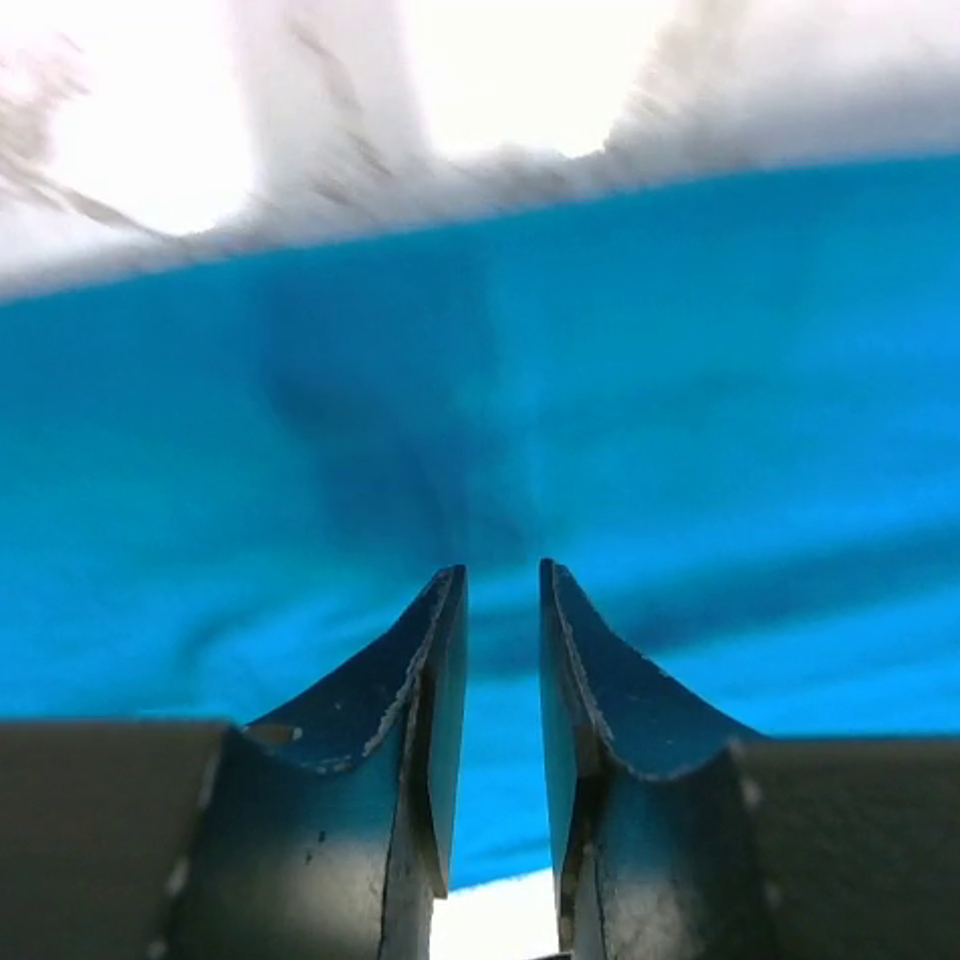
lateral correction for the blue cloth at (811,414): right
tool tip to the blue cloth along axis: 0.024 meters
